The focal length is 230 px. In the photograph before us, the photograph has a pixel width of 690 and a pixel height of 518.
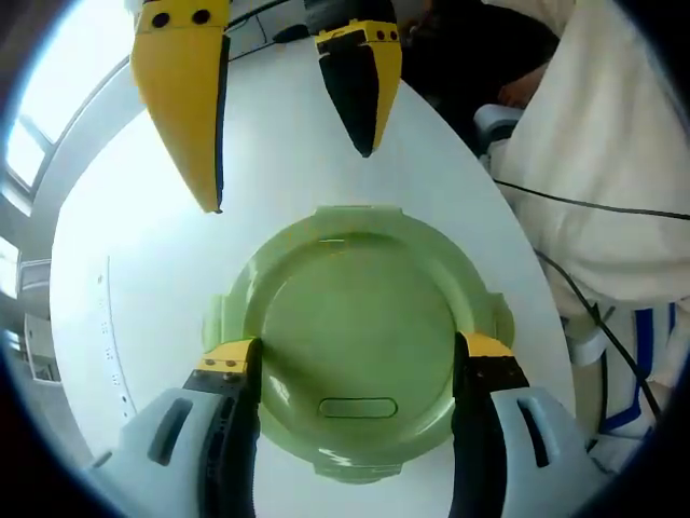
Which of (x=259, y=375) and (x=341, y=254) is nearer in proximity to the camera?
(x=259, y=375)

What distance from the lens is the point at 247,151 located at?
250mm

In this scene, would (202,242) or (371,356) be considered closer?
(371,356)

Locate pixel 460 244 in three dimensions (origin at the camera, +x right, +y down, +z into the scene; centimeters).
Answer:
(10.7, -0.2, 20.8)

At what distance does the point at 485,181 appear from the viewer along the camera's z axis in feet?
0.760

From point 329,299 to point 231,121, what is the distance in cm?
31.6

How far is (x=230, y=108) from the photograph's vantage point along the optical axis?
0.937 feet

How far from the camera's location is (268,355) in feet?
0.376

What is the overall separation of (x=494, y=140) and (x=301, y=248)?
46.4cm

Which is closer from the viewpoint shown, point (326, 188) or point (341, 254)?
point (341, 254)

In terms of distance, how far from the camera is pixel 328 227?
134 millimetres

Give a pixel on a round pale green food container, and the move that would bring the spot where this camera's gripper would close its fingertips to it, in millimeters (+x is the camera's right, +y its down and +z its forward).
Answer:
(356,313), offset (5, -13, -1)

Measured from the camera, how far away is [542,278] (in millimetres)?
193

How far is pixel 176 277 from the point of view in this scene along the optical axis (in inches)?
7.90

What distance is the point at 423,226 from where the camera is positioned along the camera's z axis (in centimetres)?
13.3

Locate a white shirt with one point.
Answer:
(615, 151)

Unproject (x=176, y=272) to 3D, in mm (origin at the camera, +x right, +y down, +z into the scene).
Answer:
(-202, 30, 203)

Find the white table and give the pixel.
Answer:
[129, 248]

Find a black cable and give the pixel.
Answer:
(582, 203)

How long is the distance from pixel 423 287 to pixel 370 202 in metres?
0.121

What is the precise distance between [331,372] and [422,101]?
346mm
